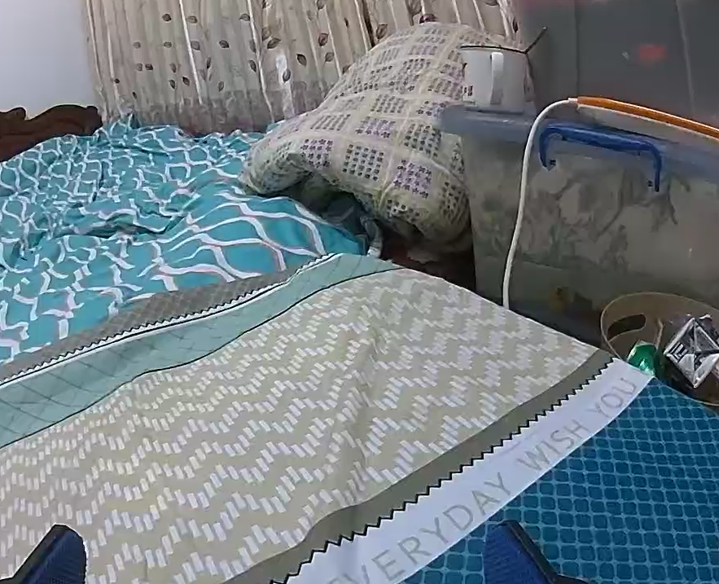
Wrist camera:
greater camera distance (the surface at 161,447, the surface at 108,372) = the surface at 108,372
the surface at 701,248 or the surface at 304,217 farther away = the surface at 304,217
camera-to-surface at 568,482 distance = 28.9 cm
